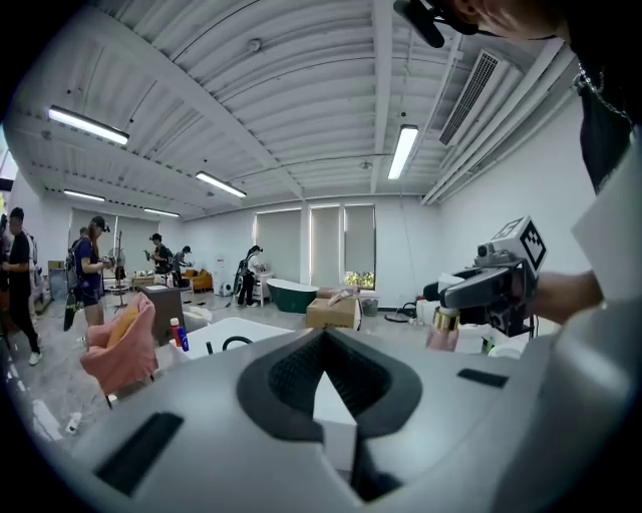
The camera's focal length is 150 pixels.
more distant: the point at [436, 274] or the point at [283, 166] - the point at [436, 274]
the point at [297, 270] depth estimate - 3.94 m
the point at [329, 242] depth from viewpoint - 3.80 m
measured depth of the point at [336, 317] - 2.10 m
depth at the point at [284, 216] - 4.08 m
the point at [283, 166] ↔ the point at [436, 274] distance - 3.84 m
depth at the point at [324, 397] - 0.54 m
